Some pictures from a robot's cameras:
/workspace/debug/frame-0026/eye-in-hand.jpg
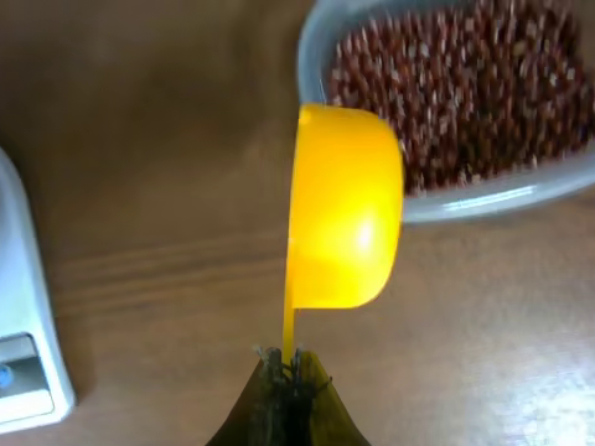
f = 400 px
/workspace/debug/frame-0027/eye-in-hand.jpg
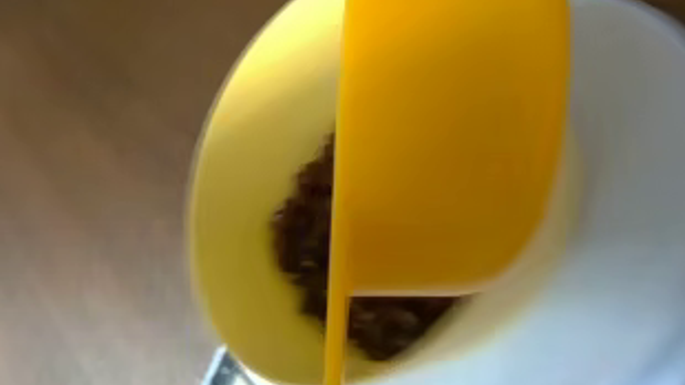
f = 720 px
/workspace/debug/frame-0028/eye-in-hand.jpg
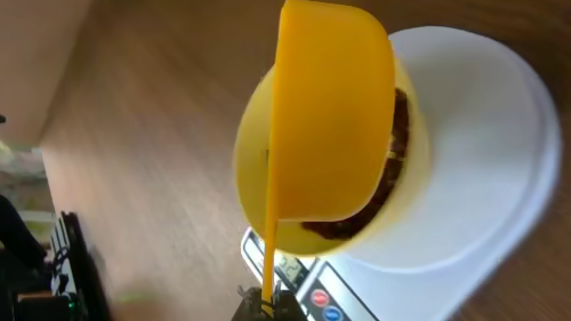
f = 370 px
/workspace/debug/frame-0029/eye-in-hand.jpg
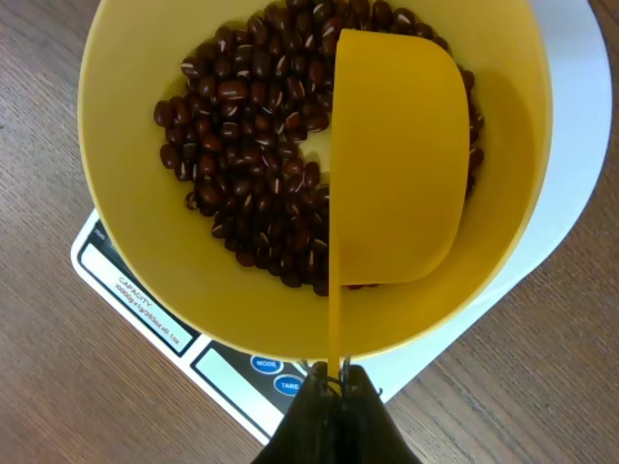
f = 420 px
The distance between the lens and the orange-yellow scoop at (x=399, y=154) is 10.0 centimetres.
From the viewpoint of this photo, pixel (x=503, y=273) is 14.3 centimetres away.
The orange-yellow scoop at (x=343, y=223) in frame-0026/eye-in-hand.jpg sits 9.7 centimetres from the camera.
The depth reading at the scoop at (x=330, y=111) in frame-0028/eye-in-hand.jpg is 10.2 centimetres.
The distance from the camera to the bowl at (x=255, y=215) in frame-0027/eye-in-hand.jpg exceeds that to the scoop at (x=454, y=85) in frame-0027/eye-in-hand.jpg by 12.5 centimetres.
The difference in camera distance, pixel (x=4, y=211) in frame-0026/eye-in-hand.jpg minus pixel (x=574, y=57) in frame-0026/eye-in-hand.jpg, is 4.3 centimetres.
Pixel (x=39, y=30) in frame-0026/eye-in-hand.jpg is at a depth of 28.1 centimetres.
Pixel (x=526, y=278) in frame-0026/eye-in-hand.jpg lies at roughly 24.4 centimetres from the camera.
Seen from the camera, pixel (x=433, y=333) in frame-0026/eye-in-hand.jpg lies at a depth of 24.9 centimetres.
